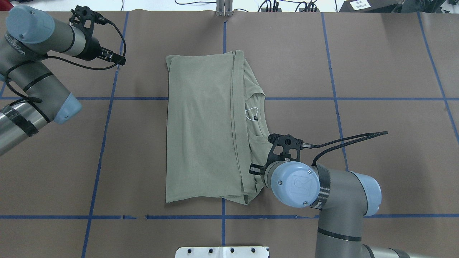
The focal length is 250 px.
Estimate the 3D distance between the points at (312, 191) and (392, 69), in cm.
78.2
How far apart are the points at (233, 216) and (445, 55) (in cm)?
102.2
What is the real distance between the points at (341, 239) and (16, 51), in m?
0.76
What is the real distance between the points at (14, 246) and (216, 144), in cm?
64.5
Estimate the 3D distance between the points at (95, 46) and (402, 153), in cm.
100.3
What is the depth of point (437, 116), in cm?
88.6
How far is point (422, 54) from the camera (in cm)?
97.7
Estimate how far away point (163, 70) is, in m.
0.94
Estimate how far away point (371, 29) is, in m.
1.02
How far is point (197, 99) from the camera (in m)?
0.88
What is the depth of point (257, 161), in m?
0.81
